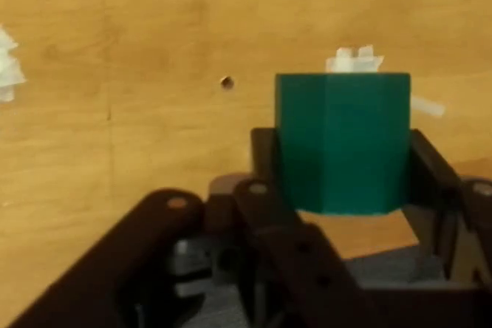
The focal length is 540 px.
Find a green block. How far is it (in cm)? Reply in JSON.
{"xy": [344, 142], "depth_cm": 14.5}
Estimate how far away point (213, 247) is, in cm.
11.7
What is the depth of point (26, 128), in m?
0.324
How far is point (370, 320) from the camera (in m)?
0.077
